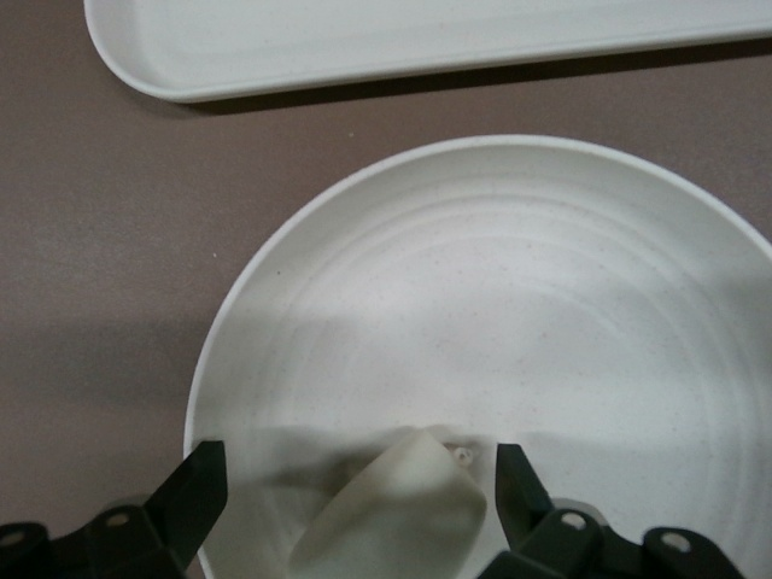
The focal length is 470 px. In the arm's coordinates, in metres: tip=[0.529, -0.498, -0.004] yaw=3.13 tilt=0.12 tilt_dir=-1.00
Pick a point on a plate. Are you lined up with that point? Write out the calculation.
Plate: at (548, 294)
Where the gripper would land: (360, 471)
Error right in the picture: about 0.067 m
Error up in the picture: about 0.062 m
Picture right, in the arm's axes = (cos(yaw), sin(yaw)) = (cos(3.13), sin(3.13)) = (-1.000, 0.012)
Picture up, in the arm's axes = (-sin(yaw), cos(yaw)) = (-0.012, -1.000)
Move = error right * picture right + error up * picture up = 0.067 * (-1.000, 0.012) + 0.062 * (-0.012, -1.000) = (-0.068, -0.061) m
New position = tip + move = (0.529, -0.498) + (-0.068, -0.061) = (0.461, -0.559) m
Length of the move = sqrt((-0.068)^2 + (-0.061)^2) = 0.091 m
Lined up (within 0.02 m)? 0.091 >= 0.02, so no
